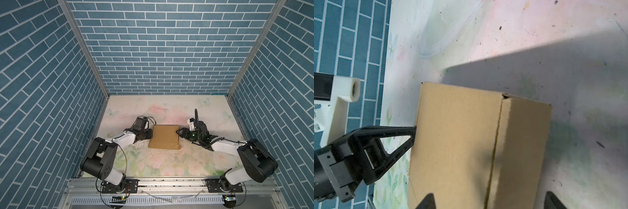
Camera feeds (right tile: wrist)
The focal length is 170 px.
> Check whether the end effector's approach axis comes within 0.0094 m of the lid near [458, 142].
no
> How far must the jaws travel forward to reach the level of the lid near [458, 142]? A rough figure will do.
Roughly 0.05 m.
